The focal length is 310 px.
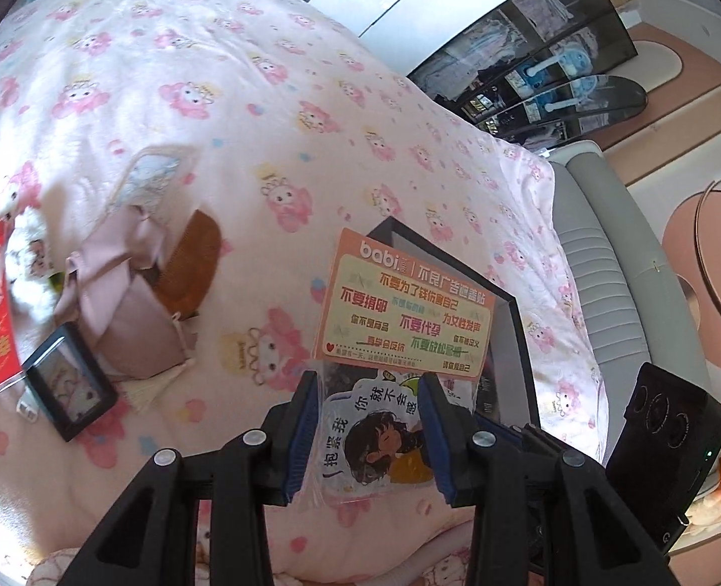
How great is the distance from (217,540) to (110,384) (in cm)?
19.7

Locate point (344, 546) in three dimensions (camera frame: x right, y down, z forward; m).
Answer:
(-0.018, 0.256, 0.234)

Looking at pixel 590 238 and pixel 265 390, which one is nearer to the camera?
pixel 265 390

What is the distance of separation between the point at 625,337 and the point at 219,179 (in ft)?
3.61

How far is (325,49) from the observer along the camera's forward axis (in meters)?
0.61

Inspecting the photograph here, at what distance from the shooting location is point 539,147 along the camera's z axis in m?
1.76

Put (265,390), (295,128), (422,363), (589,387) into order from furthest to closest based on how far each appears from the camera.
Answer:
(589,387), (295,128), (265,390), (422,363)

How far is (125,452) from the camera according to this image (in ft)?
0.53

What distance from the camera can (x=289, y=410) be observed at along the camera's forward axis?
9.0cm

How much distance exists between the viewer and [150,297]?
20.1cm

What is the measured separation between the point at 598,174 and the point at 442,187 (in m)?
0.96

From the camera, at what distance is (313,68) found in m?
0.54

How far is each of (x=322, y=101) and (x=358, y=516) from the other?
2.143ft

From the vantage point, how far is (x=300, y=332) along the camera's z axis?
32.0cm

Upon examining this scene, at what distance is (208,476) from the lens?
0.06m

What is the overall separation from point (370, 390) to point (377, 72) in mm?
918

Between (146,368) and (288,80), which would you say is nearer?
(146,368)

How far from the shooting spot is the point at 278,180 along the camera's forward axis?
371mm

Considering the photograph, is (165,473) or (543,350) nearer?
(165,473)

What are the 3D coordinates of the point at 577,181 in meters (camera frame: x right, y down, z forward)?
(0.999, -0.525, 1.096)

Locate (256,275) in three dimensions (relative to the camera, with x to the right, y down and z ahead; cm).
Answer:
(-10.8, -1.8, 30.9)

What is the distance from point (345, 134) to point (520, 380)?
522 mm

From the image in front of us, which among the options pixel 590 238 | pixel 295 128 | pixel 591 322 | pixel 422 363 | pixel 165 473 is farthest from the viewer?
pixel 590 238
